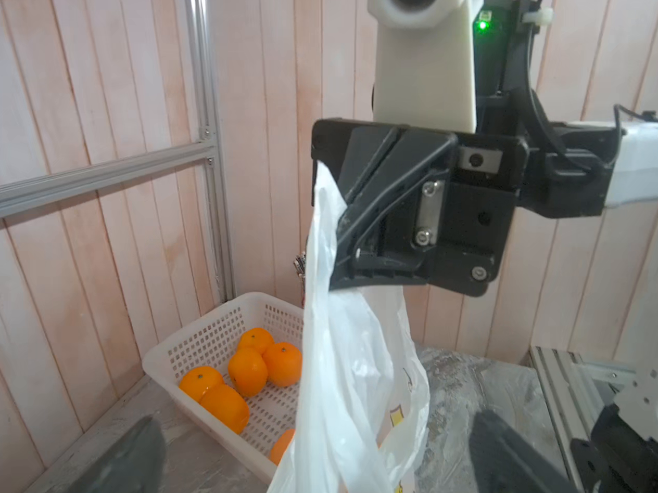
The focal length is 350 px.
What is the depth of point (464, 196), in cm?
14.8
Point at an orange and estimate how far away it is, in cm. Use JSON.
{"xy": [222, 400], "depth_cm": 51.7}
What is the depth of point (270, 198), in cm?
81.2
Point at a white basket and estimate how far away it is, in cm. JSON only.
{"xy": [204, 342], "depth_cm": 63.5}
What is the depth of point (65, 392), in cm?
54.4
